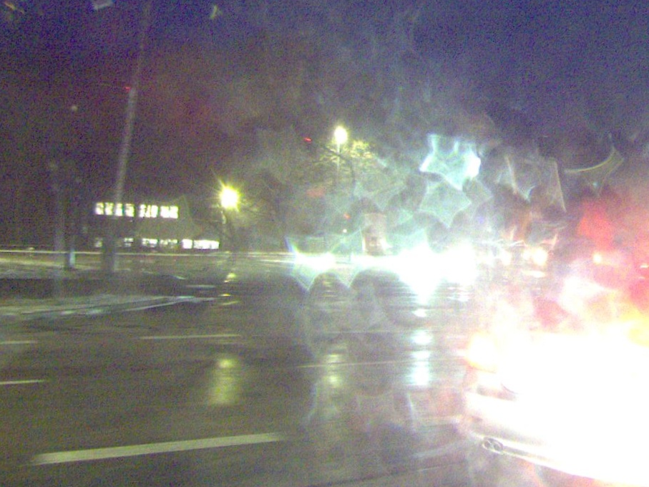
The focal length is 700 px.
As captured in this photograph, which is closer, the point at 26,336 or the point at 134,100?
the point at 26,336

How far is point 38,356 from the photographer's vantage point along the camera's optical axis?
9.65m

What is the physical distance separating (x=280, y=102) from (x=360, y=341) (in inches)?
1535

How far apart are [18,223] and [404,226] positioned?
29.7m

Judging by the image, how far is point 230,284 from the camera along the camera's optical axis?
21.9 meters

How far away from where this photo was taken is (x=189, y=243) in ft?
164

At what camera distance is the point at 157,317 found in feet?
43.6

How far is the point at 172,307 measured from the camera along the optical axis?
15722 millimetres

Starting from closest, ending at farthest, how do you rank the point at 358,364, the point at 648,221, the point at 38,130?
the point at 358,364 < the point at 648,221 < the point at 38,130

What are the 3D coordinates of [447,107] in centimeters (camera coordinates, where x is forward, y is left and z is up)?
(6070, -1076, 1144)

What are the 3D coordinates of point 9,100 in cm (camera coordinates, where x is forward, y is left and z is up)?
(4706, 1884, 839)

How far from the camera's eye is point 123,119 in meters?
26.3

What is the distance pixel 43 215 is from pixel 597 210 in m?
46.6

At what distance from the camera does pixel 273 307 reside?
51.0ft

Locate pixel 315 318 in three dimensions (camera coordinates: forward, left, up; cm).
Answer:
(1400, 14, -141)

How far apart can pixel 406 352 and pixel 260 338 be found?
2.32m

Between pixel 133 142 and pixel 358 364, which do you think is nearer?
pixel 358 364

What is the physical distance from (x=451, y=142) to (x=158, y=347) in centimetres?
4803

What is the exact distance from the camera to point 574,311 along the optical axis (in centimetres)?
383

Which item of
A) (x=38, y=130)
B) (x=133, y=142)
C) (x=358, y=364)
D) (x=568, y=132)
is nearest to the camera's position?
(x=358, y=364)

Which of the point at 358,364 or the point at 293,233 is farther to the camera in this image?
the point at 293,233

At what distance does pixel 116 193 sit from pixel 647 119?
18.0m

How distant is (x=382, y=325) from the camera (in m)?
13.1
